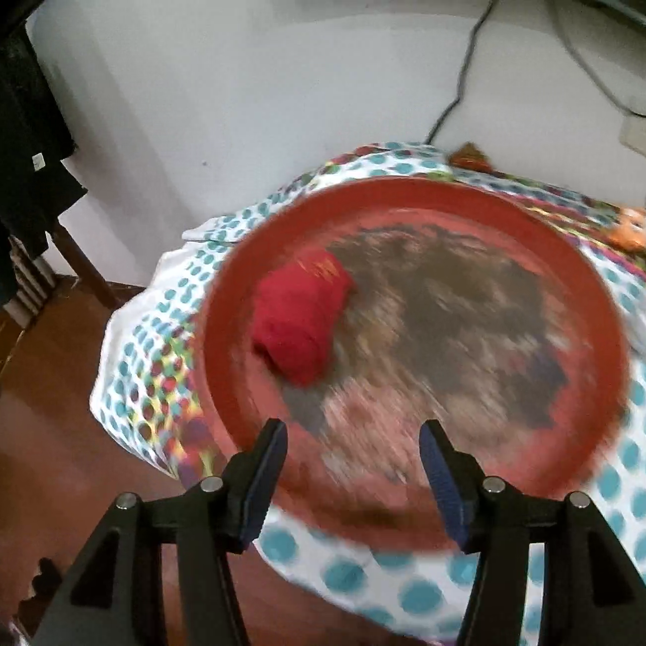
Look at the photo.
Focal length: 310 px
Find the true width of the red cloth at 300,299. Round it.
6cm
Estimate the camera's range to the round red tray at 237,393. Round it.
20cm
